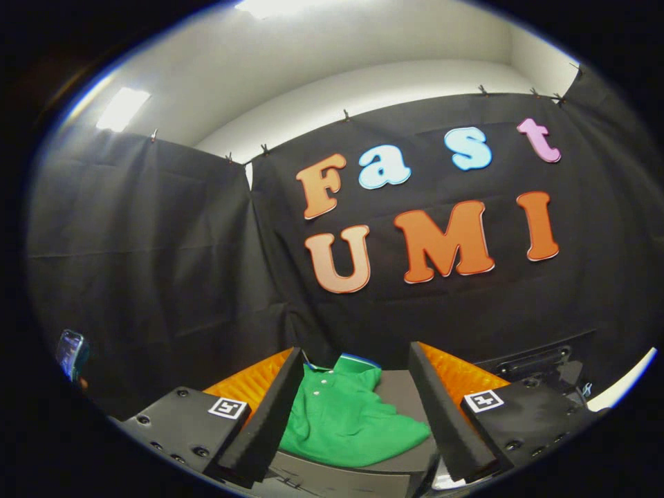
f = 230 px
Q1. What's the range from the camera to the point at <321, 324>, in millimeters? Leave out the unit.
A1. 1223

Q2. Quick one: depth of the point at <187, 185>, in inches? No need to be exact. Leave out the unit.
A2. 38

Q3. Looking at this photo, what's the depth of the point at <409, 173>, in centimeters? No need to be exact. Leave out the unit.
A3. 95

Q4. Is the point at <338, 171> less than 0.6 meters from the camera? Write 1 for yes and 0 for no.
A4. 0

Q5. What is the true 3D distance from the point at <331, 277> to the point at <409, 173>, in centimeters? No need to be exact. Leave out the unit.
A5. 69

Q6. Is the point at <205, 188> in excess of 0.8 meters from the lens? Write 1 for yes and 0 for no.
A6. 1

